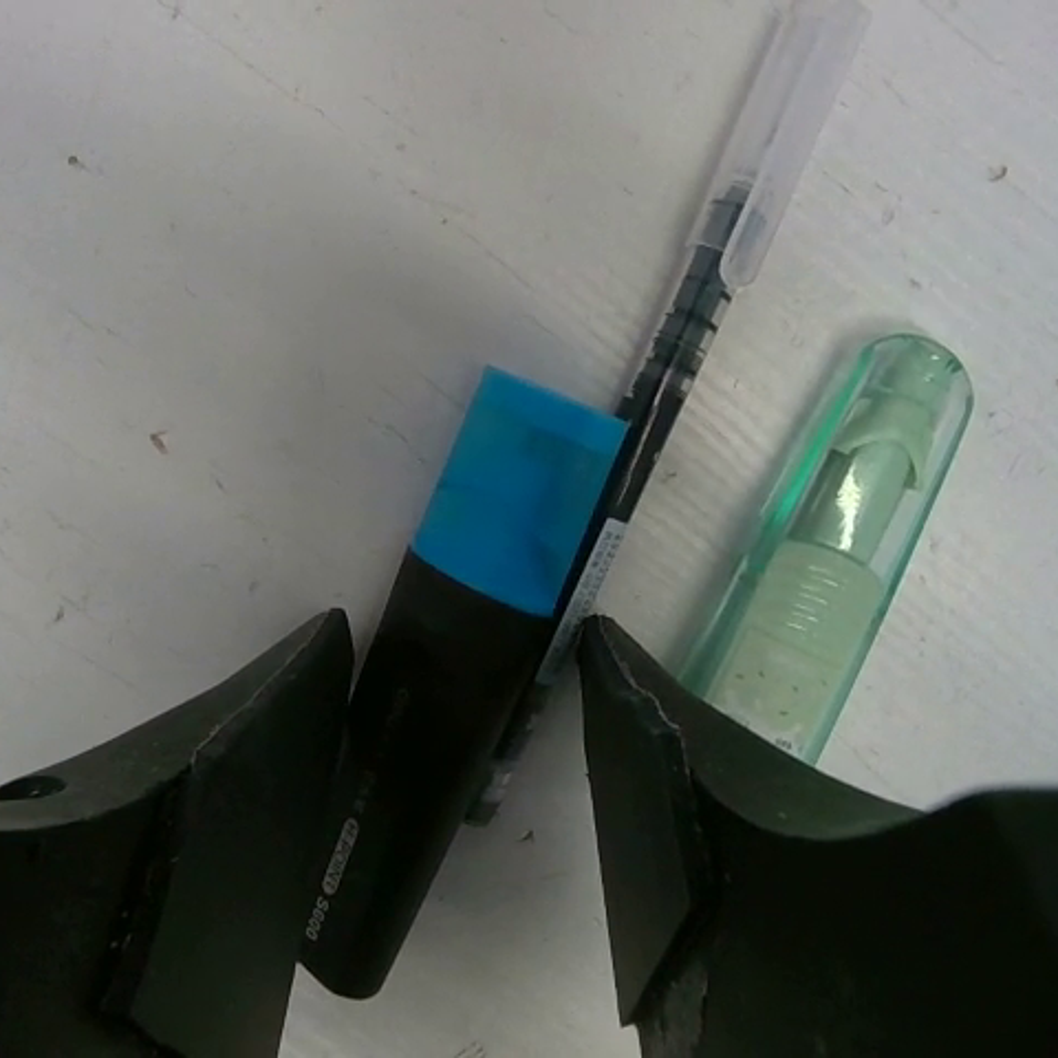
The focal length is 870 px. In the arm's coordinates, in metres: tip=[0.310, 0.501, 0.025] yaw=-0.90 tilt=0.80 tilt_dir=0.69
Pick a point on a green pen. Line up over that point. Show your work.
Green pen: at (781, 649)
Going straight down, the gripper lands at: (464, 638)
Gap right in the picture: about 0.051 m
Gap up in the picture: about 0.002 m
Picture right, in the arm's axes = (cos(yaw), sin(yaw)) = (cos(-0.90), sin(-0.90)) = (0.622, -0.783)
Picture up, in the arm's axes = (-sin(yaw), cos(yaw)) = (0.783, 0.622)
Move = gap right * picture right + gap up * picture up = 0.051 * (0.622, -0.783) + 0.002 * (0.783, 0.622) = (0.033, -0.039) m
Target = tip + move = (0.310, 0.501) + (0.033, -0.039) = (0.343, 0.462) m
Length of the move = sqrt(0.033^2 + (-0.039)^2) = 0.051 m
Already lined up (within 0.02 m)? 0.051 >= 0.02, so no
